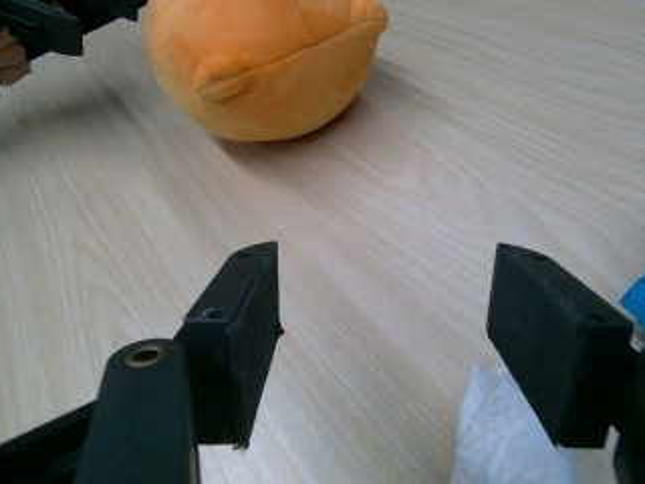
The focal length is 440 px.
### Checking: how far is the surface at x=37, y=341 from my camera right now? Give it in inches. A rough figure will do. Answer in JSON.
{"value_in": 9}

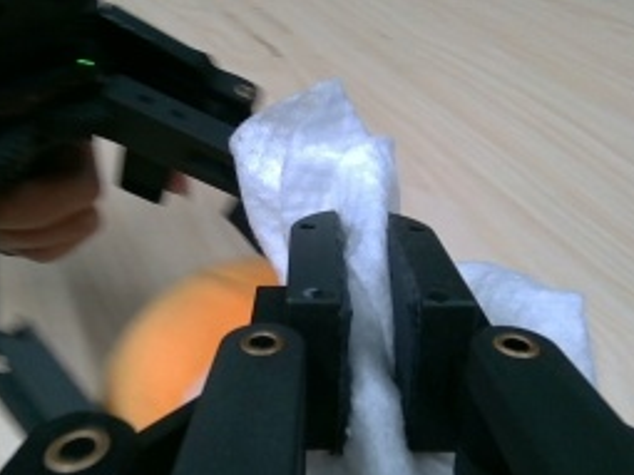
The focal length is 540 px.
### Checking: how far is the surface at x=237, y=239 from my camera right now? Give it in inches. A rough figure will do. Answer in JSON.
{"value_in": 11}

